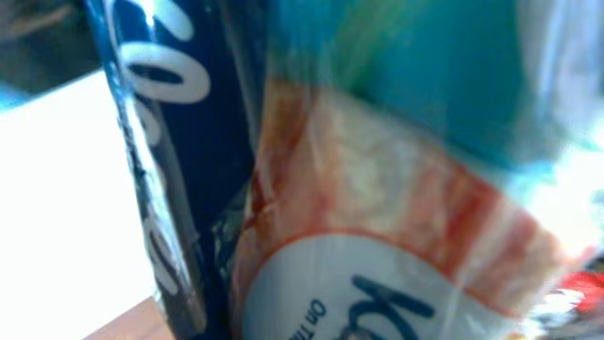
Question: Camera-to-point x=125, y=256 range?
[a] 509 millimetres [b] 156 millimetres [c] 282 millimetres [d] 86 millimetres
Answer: [a] 509 millimetres

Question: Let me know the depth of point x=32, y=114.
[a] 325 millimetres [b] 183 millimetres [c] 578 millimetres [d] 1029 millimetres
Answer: [a] 325 millimetres

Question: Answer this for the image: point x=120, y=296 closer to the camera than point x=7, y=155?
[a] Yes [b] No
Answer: [b] No

